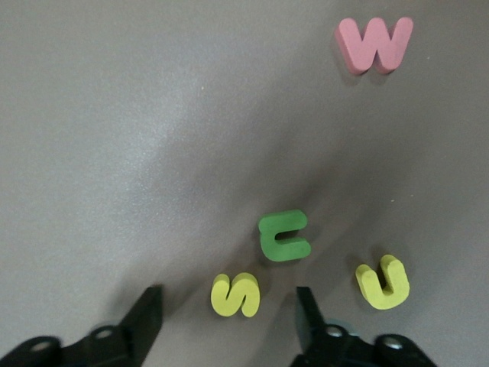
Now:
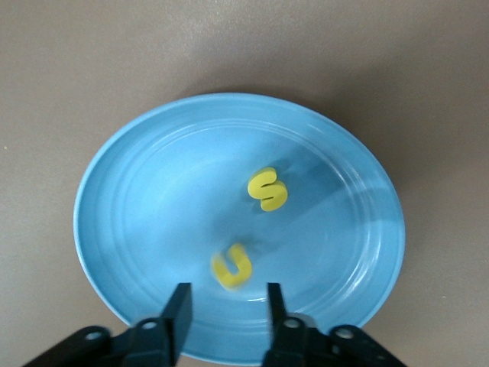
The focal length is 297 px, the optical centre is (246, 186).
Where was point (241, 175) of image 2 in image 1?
out of view
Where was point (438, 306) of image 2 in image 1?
out of view
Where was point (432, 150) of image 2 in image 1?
out of view
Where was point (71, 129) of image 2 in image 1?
out of view
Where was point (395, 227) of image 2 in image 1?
out of view
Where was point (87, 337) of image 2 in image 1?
on the gripper
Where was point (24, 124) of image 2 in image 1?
out of view
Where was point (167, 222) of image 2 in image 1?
out of view
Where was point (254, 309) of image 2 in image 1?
out of view
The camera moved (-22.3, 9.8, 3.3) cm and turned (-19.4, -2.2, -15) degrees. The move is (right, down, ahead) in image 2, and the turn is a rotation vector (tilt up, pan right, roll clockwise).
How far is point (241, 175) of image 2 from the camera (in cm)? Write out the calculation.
In image 1: out of view, so can't triangulate
Estimated depth ≈ 17.4 cm
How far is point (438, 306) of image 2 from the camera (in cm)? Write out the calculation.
In image 1: out of view, so can't triangulate
Estimated depth ≈ 21.9 cm
